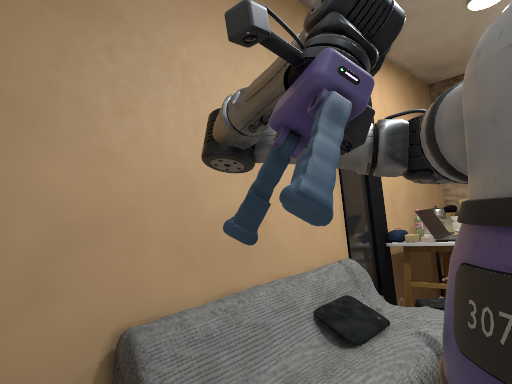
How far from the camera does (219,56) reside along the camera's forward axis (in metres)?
1.733

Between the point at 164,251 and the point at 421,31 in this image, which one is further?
the point at 421,31

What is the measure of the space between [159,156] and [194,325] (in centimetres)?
68.2

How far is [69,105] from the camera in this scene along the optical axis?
1184 millimetres

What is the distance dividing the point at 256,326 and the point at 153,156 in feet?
2.683

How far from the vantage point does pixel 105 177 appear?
124.3 cm

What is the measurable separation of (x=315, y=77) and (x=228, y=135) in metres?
0.288

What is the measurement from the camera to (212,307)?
136.2 centimetres

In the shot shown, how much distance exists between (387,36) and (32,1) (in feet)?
4.298

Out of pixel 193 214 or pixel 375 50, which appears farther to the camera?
pixel 193 214

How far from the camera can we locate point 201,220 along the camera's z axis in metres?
1.527

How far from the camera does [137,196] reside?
1322 mm

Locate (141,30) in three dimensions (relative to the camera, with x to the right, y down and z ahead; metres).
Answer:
(-0.481, -0.678, 1.426)

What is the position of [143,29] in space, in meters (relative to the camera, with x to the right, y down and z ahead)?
(-0.475, -0.686, 1.433)

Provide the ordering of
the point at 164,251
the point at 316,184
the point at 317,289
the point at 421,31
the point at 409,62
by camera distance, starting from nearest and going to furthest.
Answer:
the point at 316,184
the point at 164,251
the point at 317,289
the point at 421,31
the point at 409,62

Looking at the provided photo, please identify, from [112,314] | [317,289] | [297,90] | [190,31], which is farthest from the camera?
[317,289]

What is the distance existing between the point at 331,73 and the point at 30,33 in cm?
127.5

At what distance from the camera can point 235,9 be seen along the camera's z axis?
23.7 centimetres

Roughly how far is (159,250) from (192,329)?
33.4 centimetres

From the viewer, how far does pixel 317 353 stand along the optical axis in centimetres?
146.1

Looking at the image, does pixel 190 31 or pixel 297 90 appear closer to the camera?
pixel 297 90

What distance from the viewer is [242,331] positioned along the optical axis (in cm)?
134.7

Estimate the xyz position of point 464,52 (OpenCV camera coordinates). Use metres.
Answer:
(2.118, -1.417, 3.450)
